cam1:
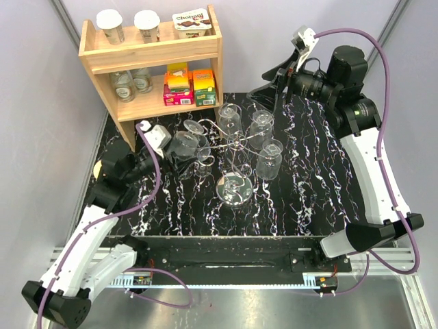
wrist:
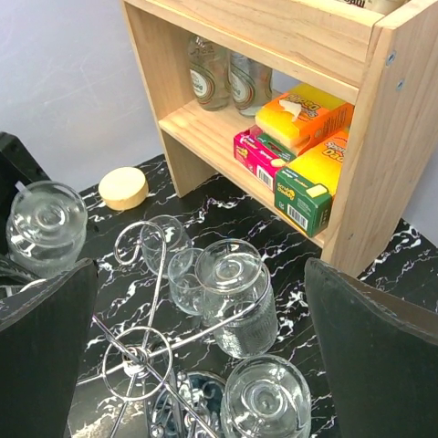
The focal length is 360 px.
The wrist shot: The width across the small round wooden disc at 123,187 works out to 4.2 inches.
